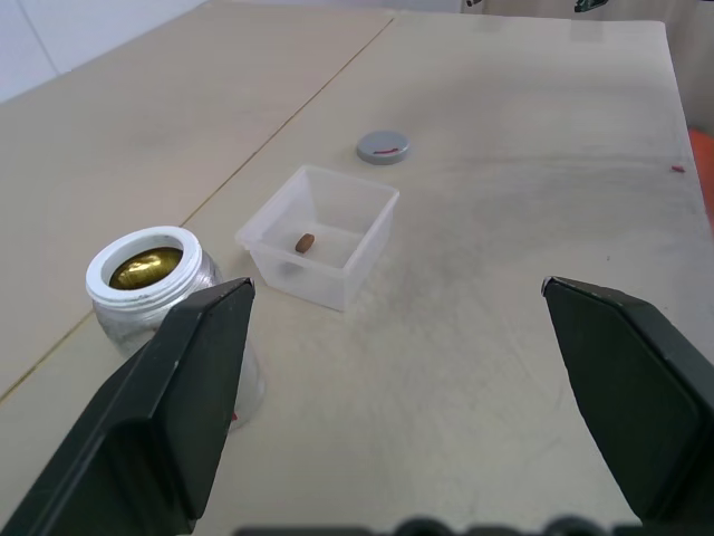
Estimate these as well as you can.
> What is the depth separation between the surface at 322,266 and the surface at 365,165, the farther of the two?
The gap is 13.1 centimetres.
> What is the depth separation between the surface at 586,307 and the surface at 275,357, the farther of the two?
The gap is 16.9 centimetres.
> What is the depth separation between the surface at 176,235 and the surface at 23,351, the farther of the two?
The gap is 7.8 centimetres.
